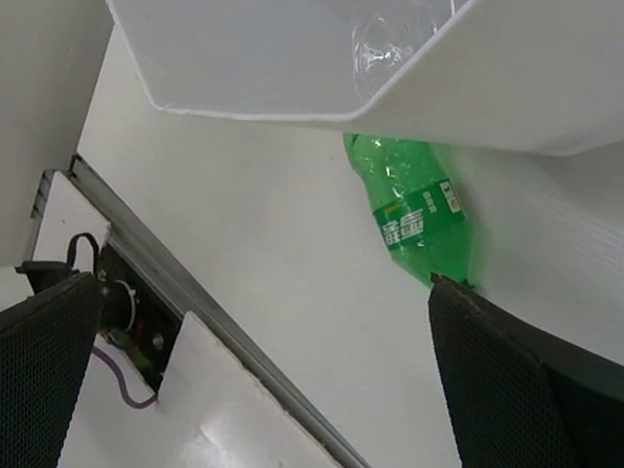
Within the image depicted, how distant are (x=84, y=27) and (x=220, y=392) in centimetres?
58.1

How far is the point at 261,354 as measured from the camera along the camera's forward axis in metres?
0.56

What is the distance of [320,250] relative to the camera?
50.8 cm

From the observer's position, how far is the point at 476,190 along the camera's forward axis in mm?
412

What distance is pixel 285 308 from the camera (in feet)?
1.75

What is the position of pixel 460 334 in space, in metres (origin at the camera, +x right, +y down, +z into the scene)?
(0.033, 0.022, 0.125)

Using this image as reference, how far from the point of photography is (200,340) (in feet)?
2.00

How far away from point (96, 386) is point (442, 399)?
522 mm

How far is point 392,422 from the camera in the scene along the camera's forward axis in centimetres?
45.4

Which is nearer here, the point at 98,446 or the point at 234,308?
the point at 234,308

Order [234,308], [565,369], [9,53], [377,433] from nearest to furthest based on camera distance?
[565,369] < [377,433] < [234,308] < [9,53]

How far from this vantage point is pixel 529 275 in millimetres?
386

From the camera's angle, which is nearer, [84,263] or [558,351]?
[558,351]

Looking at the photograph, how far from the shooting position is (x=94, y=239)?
733mm

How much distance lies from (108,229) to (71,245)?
0.168 feet

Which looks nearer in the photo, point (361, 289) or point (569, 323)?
point (569, 323)

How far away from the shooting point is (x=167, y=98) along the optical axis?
0.19 metres

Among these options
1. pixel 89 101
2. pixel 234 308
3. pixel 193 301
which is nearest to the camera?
pixel 234 308

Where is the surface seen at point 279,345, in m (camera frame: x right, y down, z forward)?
(-0.032, 0.108, 0.538)

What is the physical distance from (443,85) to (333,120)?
29 millimetres

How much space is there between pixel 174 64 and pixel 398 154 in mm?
216

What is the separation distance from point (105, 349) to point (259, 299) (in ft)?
0.97

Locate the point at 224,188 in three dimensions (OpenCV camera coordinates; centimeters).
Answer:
(-9.5, -4.9, 59.5)
